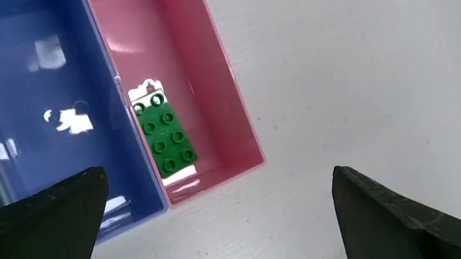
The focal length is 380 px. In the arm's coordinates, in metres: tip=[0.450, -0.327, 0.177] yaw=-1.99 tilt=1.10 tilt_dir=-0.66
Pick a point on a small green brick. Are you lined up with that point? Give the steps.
Small green brick: pixel (172, 147)
Where the gripper would land, going straight down: (160, 180)
Error right in the image: about 0.023 m
Error up in the image: about 0.027 m
Image right, in the arm's axes = (cos(yaw), sin(yaw)) = (cos(-1.99), sin(-1.99)) = (-0.407, -0.913)
Image up, in the arm's axes = (-sin(yaw), cos(yaw)) = (0.913, -0.407)
Move = error right * image right + error up * image up = 0.023 * (-0.407, -0.913) + 0.027 * (0.913, -0.407) = (0.015, -0.032) m
New position = tip + move = (0.450, -0.327) + (0.015, -0.032) = (0.465, -0.359) m
Length of the move = sqrt(0.015^2 + (-0.032)^2) = 0.035 m
Lined up (within 0.02 m)? 0.035 >= 0.02, so no
